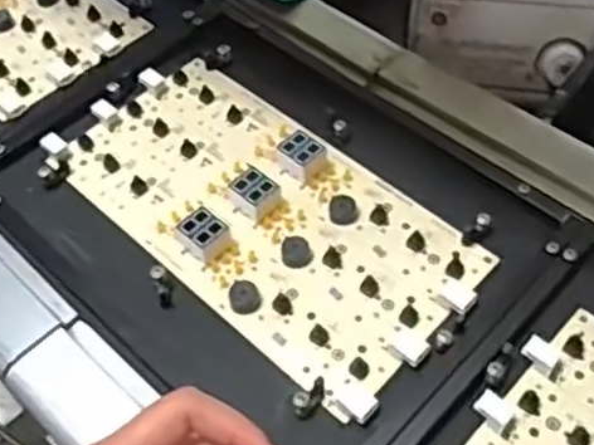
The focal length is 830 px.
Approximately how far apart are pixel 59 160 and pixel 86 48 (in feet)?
0.366

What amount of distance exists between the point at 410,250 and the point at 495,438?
115 millimetres

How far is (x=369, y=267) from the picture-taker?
0.477 meters

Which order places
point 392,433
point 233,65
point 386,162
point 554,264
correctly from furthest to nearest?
point 233,65 → point 386,162 → point 554,264 → point 392,433

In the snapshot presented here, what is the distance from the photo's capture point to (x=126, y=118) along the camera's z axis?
554mm

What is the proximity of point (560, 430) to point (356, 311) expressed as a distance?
0.386 ft

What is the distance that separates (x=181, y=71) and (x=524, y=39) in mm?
244

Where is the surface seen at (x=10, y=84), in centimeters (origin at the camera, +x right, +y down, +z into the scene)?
(-20.2, -9.7, 58.2)

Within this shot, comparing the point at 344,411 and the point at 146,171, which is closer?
the point at 344,411

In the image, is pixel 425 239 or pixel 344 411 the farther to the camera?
pixel 425 239

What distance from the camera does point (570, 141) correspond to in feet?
1.708

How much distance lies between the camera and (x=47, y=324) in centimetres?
45.6

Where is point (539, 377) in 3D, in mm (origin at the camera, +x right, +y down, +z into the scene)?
(122, 77, 430)

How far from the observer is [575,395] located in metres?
0.425

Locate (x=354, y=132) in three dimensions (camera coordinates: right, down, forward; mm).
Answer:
(37, -58, 535)

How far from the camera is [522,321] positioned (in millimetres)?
444

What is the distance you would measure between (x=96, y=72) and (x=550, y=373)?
0.357 metres

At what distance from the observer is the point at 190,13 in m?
0.604

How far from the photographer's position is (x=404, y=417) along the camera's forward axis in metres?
0.416

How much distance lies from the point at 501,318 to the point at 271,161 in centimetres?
17.3

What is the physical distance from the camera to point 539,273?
1.516ft

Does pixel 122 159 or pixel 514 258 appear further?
pixel 122 159

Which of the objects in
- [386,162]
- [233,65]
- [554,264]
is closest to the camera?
[554,264]
